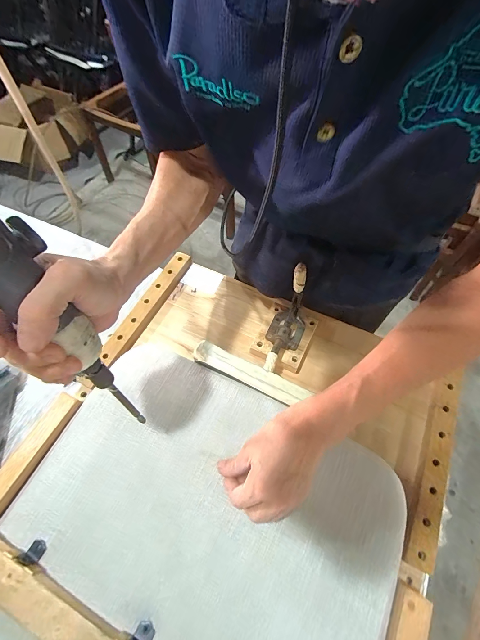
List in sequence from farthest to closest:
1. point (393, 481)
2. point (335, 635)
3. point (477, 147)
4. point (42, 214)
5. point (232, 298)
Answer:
1. point (42, 214)
2. point (232, 298)
3. point (393, 481)
4. point (335, 635)
5. point (477, 147)

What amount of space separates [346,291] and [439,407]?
0.224 m

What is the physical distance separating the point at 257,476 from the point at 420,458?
0.274m

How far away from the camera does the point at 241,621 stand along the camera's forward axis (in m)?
0.309

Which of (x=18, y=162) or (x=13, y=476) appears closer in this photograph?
(x=13, y=476)

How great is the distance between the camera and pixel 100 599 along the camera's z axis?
32.0cm

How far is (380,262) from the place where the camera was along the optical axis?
0.415 meters

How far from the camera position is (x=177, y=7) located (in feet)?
0.592

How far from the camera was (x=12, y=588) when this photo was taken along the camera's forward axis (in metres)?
0.313

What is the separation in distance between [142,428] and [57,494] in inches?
4.73

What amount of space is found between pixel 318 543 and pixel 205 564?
12.6cm

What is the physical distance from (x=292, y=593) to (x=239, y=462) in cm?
13.9

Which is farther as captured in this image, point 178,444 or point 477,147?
point 178,444

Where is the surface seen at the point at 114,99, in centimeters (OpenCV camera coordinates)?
(-67.3, -118.1, 163.0)

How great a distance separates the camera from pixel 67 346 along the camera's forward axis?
0.750 feet

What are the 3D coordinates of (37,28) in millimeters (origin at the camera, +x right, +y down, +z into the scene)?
(-1052, -1512, 1581)

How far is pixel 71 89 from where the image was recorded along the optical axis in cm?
193.3

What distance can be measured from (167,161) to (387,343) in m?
0.305

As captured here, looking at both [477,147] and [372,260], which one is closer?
[477,147]

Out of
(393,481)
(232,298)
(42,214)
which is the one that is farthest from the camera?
(42,214)

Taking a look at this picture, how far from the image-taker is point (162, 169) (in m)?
0.335

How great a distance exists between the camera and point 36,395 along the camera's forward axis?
0.513m

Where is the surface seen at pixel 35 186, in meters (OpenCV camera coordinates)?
(-1.107, -0.726, 1.653)
